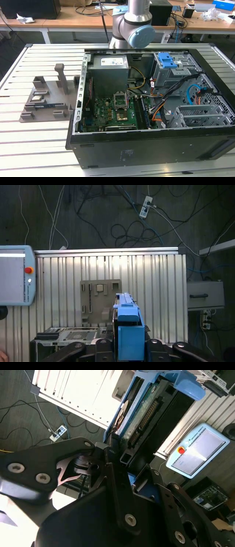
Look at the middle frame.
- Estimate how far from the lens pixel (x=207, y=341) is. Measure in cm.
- 157.9 cm
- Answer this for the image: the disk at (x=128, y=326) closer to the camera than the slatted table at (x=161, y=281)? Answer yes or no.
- yes
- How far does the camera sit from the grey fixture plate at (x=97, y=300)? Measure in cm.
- 73.9 cm
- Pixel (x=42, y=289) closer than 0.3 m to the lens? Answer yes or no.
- no
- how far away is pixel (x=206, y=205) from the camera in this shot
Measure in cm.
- 159.7 cm
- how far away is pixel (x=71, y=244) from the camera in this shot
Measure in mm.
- 1603 mm
